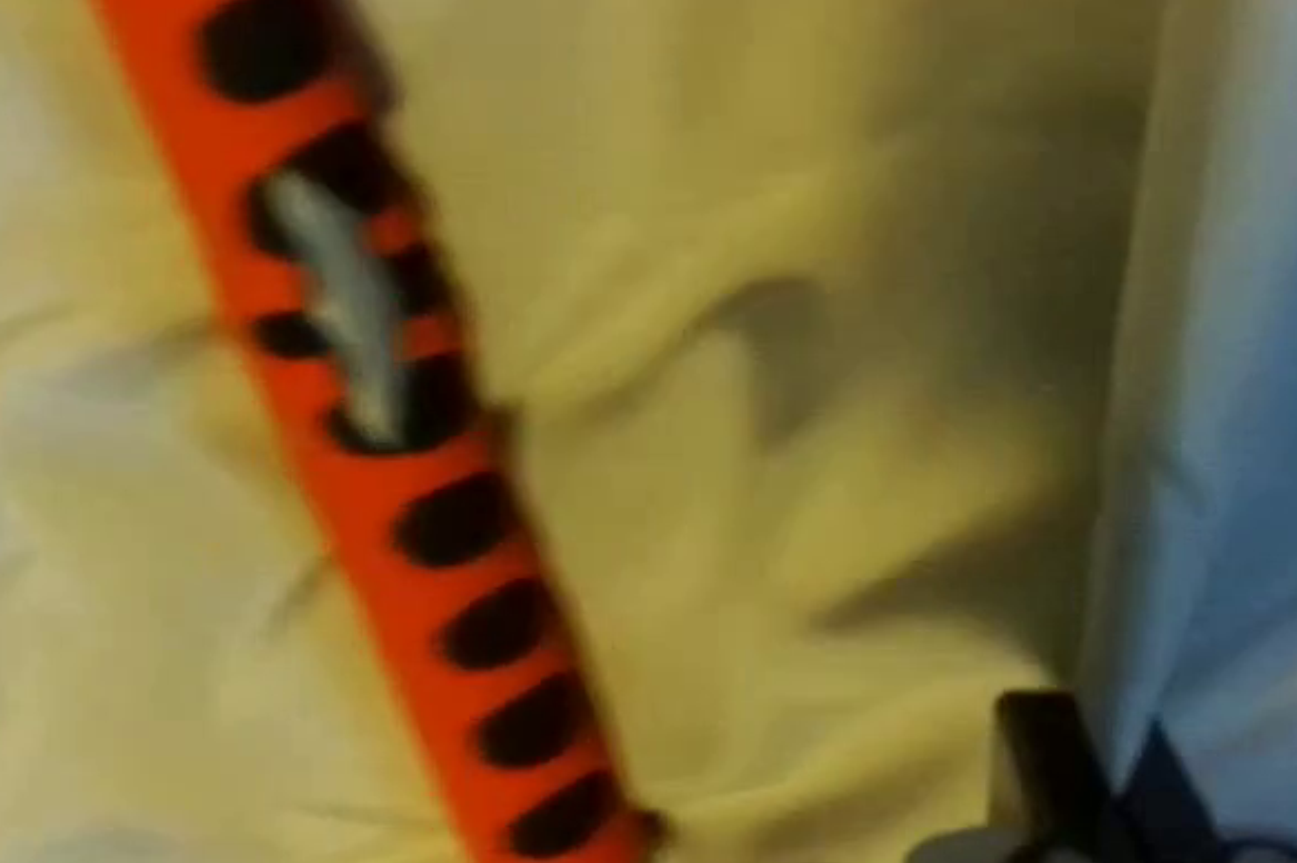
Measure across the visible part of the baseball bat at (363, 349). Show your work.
Actual size ≈ 3.5 cm
Endpoints: (259, 390), (459, 313)
Size in pixels = sqrt((459 - 259)^2 + (390 - 313)^2) = 214 px
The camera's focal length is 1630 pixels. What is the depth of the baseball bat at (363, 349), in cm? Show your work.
Depth = focal length * actual size / size in pixels = 1630 * 3.5 / 214 = 26.7 cm
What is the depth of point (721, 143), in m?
0.23
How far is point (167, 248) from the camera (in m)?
0.28
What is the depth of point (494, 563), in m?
0.28
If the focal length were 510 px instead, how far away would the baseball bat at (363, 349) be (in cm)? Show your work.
Depth = focal length * actual size / size in pixels = 510 * 3.5 / 214 = 8.3 cm
